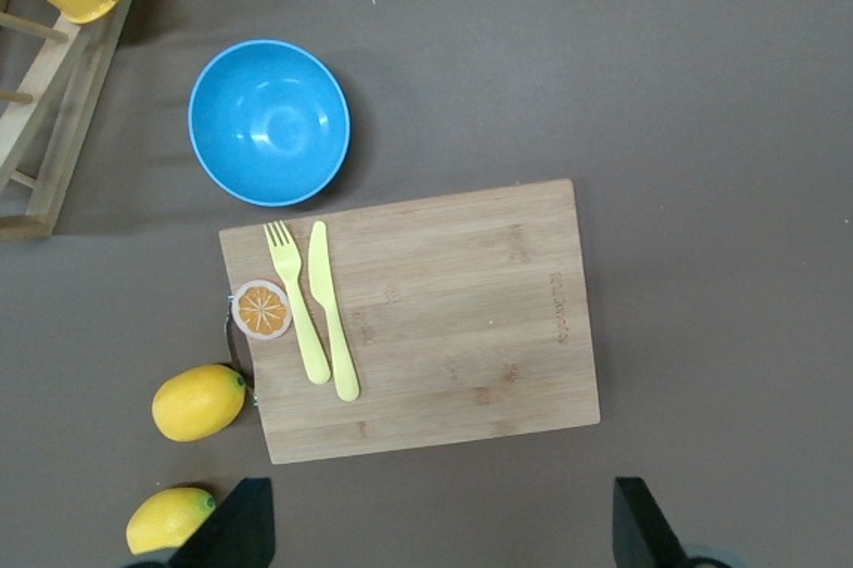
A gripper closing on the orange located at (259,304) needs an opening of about 2.1 inches.
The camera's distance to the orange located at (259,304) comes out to 21.3 inches.
